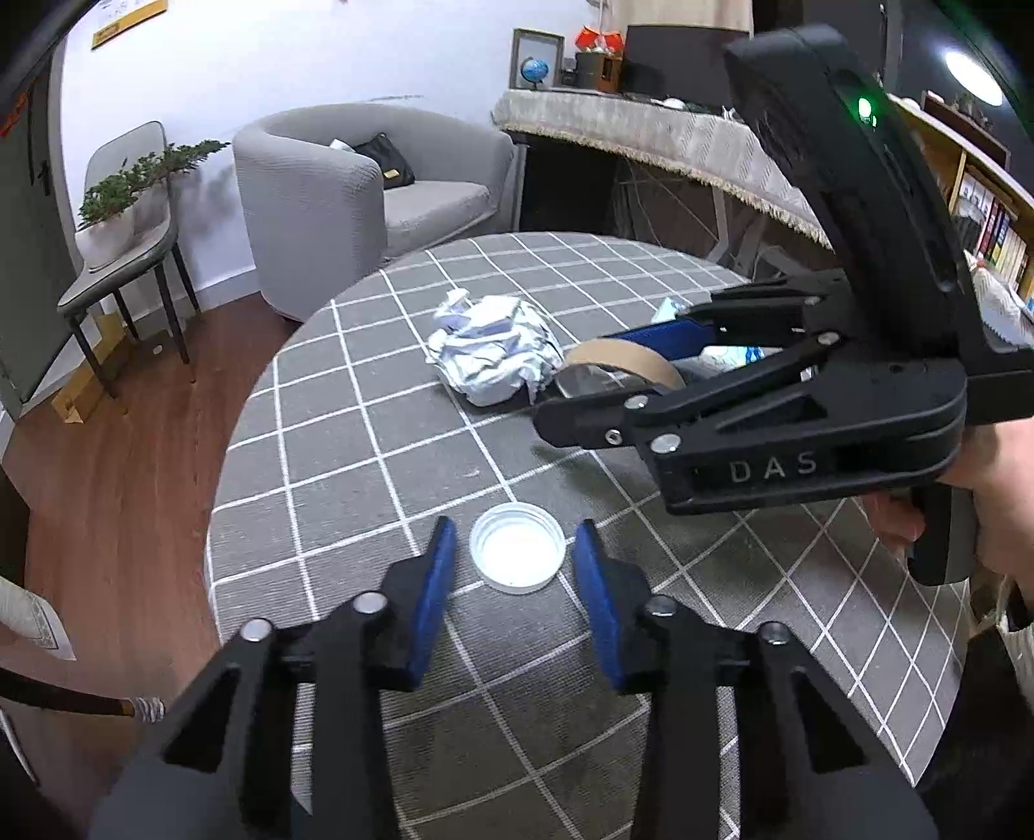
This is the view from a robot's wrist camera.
1. Please provide the camera-relative position of the brown cardboard tape roll as an (x, y, z) triple in mm, using the convention x right, y down, z forward.
(40, -29, 153)
